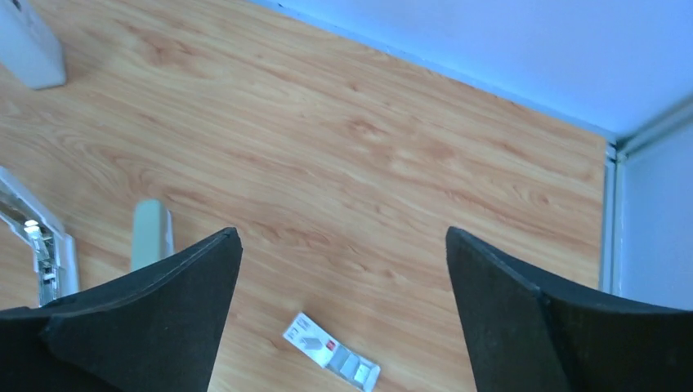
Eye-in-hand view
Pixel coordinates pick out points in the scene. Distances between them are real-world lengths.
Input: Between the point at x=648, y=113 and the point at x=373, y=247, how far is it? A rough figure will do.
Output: 470 mm.
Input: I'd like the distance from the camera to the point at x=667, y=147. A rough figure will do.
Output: 505 mm.
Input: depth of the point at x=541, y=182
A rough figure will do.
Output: 502 mm.
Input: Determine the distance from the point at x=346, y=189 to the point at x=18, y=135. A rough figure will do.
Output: 413 mm.
